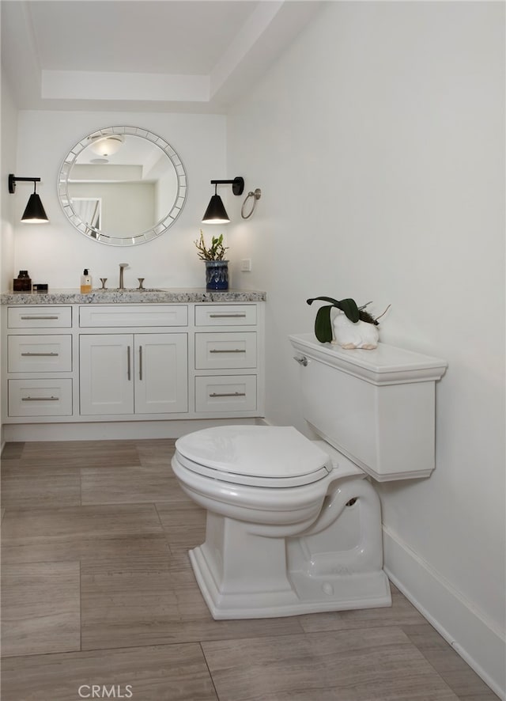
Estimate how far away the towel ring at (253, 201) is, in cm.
378.9
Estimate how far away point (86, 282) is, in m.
3.89
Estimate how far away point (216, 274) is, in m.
4.16
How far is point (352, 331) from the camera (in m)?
2.04
